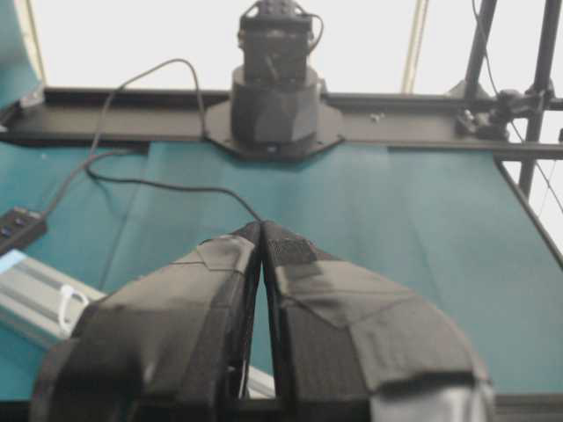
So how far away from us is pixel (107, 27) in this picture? 1.458 m
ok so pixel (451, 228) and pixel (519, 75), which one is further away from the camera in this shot pixel (519, 75)
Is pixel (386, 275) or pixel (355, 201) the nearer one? pixel (386, 275)
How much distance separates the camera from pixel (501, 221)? 0.655 m
